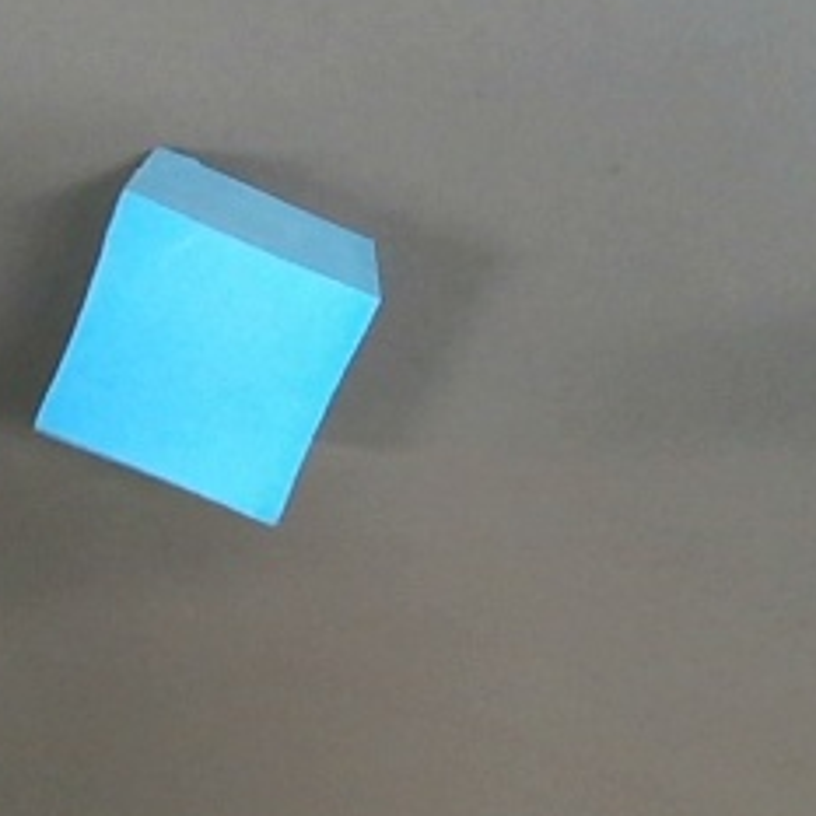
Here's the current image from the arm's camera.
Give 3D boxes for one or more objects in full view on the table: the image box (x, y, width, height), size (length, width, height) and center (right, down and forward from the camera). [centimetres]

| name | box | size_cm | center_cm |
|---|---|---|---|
| blue cube | [35, 151, 347, 374] | [5.7, 5.6, 8.3] | [-4.4, -2.5, 31.9] |

